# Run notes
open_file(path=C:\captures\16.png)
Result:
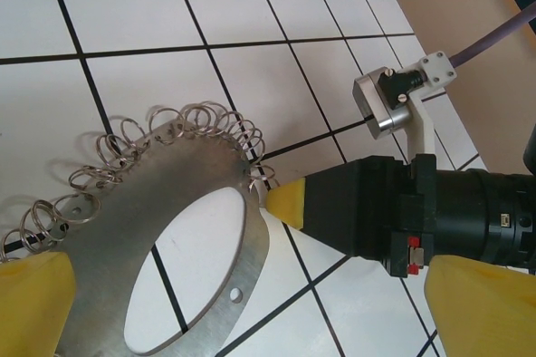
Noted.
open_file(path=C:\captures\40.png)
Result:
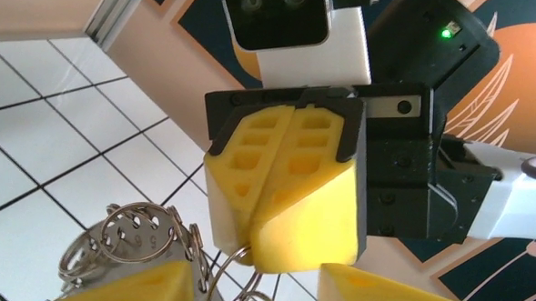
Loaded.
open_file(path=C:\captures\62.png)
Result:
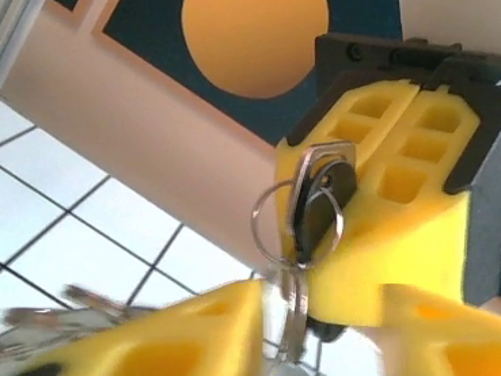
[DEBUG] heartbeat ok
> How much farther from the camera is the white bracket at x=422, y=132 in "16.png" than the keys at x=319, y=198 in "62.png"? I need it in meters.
0.109 m.
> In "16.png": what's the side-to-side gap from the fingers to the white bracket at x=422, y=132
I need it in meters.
Right 0.109 m.
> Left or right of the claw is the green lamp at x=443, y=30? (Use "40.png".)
Right.
